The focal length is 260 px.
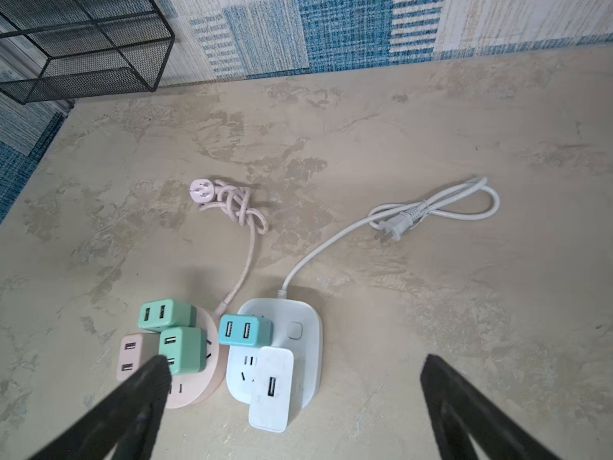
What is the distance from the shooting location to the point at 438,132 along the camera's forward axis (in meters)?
0.366

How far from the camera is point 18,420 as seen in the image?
1.076 feet

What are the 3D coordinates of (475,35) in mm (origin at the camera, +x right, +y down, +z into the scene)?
(259, -280, 406)

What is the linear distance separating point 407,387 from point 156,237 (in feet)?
1.261

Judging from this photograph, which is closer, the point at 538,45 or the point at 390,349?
the point at 390,349

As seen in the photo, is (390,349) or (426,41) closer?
(390,349)

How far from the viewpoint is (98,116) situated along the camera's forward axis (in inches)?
21.88

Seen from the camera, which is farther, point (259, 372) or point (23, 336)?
point (23, 336)

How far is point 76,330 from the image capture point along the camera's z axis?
14.19 inches

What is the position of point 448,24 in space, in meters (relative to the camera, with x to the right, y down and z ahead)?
(0.214, -0.292, 0.397)

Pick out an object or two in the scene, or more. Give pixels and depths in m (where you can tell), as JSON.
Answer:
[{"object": "looped white cord", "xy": [451, 200]}, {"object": "white adapter plug", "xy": [271, 388], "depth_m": 0.207}, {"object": "white power strip", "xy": [303, 319], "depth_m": 0.275}, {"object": "blue adapter", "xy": [244, 330], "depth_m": 0.237}]

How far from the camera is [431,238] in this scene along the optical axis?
31.2cm

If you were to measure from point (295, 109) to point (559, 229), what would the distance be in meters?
0.379

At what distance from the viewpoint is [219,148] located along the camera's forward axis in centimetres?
43.9

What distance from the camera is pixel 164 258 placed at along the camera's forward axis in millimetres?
377

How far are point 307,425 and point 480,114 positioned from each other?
42.1 cm

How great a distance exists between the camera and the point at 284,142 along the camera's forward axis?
414 millimetres

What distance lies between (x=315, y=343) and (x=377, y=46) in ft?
1.471
